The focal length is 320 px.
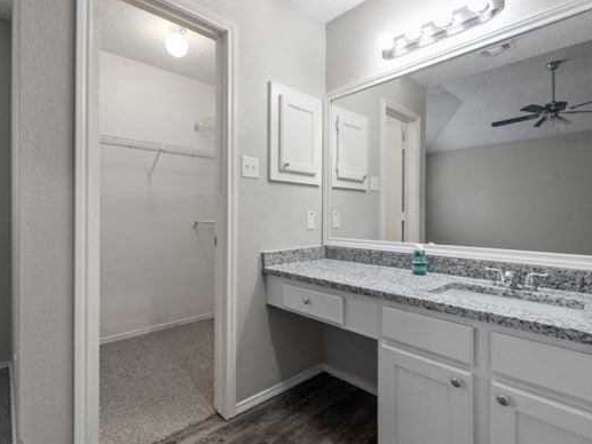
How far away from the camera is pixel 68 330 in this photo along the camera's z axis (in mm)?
1211

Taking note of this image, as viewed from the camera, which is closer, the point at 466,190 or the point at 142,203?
the point at 466,190

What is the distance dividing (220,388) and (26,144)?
4.61ft

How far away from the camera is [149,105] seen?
2.88 metres

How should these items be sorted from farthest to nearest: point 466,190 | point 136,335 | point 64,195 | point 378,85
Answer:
1. point 136,335
2. point 378,85
3. point 466,190
4. point 64,195

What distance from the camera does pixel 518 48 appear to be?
147 centimetres

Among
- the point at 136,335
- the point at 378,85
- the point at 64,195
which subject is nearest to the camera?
the point at 64,195

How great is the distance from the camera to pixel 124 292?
8.94ft

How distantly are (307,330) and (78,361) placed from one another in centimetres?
129

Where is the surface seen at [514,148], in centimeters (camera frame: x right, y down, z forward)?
(98, -33, 147)

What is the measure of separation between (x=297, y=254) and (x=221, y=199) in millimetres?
610

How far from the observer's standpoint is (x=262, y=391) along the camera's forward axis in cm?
185

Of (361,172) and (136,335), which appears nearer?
(361,172)

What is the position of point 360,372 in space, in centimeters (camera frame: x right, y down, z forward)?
(40, 95, 203)

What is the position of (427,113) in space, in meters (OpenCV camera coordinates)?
(0.72, -0.59, 1.81)

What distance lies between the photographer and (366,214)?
2.05 m

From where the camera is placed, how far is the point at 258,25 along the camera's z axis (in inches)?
72.2

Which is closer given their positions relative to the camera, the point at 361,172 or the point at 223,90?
the point at 223,90

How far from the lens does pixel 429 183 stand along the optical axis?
1795 mm

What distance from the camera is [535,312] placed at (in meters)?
1.03

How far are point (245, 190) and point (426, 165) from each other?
1.01 m

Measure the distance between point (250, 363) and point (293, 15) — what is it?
2097 millimetres

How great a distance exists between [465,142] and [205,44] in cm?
202
